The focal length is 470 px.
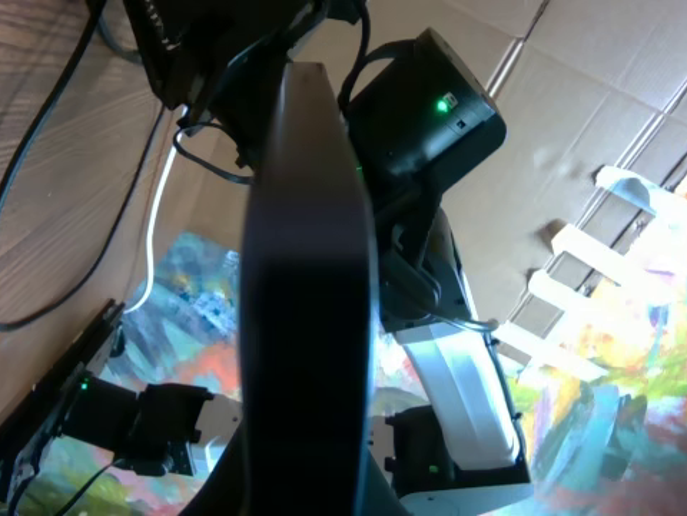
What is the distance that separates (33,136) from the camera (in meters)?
0.25

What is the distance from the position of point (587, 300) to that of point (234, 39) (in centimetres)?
110.7

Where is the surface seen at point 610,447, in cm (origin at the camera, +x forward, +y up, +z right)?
(133.4, -52.4, 73.3)

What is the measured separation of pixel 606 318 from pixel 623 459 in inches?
19.38

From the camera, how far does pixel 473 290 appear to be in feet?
3.58

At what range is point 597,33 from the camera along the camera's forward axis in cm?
86.5

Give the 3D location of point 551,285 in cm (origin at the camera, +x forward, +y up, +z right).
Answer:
(109.9, -6.4, 47.2)

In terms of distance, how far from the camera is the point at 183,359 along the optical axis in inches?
45.34

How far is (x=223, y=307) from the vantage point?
3.584ft

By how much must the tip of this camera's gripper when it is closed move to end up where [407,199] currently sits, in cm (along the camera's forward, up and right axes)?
(18.0, 6.8, 4.5)

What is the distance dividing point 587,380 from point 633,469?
37.2 centimetres

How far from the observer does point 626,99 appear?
36.18 inches

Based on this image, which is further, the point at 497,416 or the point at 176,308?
the point at 176,308

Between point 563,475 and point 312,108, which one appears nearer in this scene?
point 312,108

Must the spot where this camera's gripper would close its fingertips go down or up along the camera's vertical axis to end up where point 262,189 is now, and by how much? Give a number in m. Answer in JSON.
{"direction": "up", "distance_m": 0.042}

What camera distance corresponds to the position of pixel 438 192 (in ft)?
0.90

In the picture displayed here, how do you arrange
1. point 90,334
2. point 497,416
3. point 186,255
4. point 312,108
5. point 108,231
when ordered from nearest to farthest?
point 312,108, point 497,416, point 108,231, point 90,334, point 186,255

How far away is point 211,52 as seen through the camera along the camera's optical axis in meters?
0.23

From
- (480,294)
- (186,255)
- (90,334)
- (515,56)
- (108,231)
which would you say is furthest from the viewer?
(480,294)

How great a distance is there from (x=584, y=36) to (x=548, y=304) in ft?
1.86

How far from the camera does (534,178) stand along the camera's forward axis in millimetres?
979

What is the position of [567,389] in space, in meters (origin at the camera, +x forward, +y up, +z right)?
(1.241, -0.338, 0.574)

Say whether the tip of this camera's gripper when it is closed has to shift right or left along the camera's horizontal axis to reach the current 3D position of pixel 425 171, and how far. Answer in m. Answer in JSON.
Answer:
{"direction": "right", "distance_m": 0.054}

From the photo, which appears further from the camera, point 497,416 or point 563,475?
point 563,475

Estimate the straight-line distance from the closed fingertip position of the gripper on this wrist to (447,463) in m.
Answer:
0.37

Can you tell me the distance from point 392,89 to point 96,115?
220mm

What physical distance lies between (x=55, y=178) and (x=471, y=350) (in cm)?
31.8
